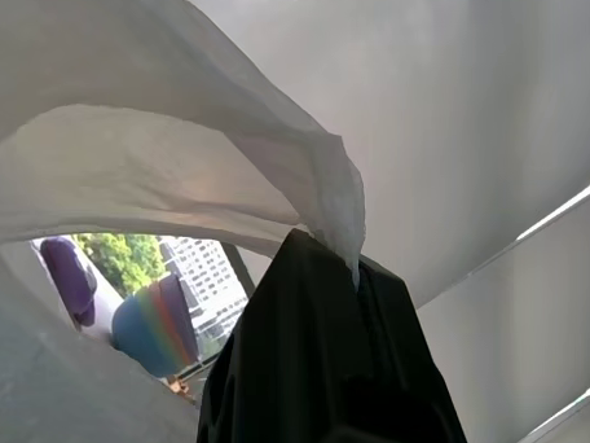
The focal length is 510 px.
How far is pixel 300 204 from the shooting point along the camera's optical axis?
97 mm

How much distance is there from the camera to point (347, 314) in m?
0.07

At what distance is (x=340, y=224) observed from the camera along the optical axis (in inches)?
3.47

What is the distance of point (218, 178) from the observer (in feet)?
0.40

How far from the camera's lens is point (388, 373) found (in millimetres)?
68

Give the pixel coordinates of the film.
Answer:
[337, 211]

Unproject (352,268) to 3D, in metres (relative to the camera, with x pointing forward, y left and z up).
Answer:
(0.083, -0.009, -0.008)

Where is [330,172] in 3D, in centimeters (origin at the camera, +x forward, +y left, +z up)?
(9.2, -0.6, 0.9)

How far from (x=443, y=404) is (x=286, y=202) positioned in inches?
2.10

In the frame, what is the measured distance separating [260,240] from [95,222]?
0.211 feet

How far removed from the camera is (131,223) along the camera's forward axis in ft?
0.48

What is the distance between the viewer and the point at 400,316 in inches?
3.02

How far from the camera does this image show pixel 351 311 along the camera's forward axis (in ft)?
0.24
